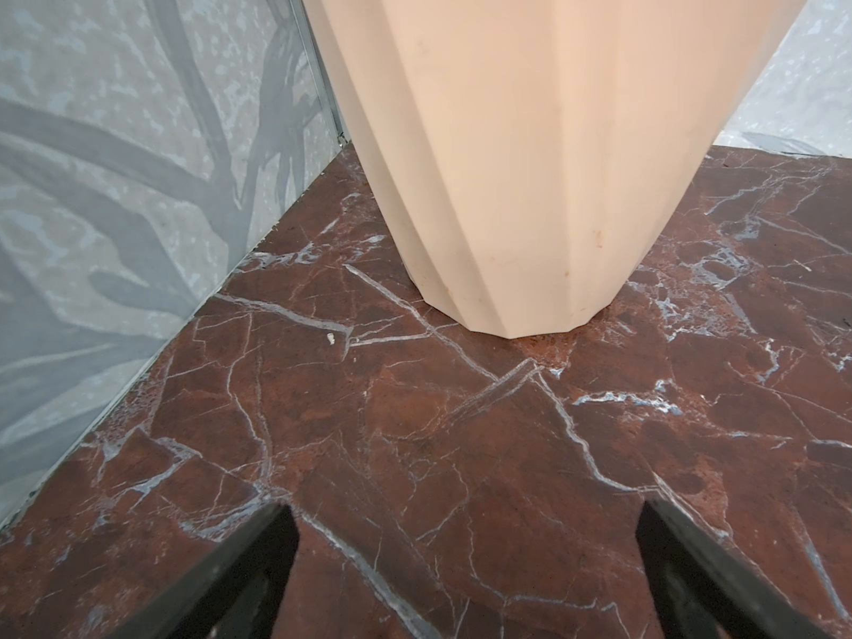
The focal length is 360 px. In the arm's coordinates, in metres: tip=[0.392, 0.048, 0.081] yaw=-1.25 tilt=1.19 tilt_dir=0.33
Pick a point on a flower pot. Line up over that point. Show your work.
Flower pot: pixel (510, 165)
Spot straight below the gripper: (470, 569)
Error right in the picture ≈ 0.016 m
Error up in the picture ≈ 0.089 m
Picture right, in the arm's axes = (cos(yaw), sin(yaw)) = (cos(-1.25), sin(-1.25)) = (0.315, -0.949)
Picture up, in the arm's axes = (-sin(yaw), cos(yaw)) = (0.949, 0.315)
Move = error right × picture right + error up × picture up = 0.016 × (0.315, -0.949) + 0.089 × (0.949, 0.315) = (0.090, 0.013) m
Goal = tip + move = (0.392, 0.048) + (0.090, 0.013) = (0.482, 0.061) m
Length of the move = √(0.090² + 0.013²) = 0.091 m
Lined up before the move (within 0.02 m)? 0.091 ≥ 0.02, so no
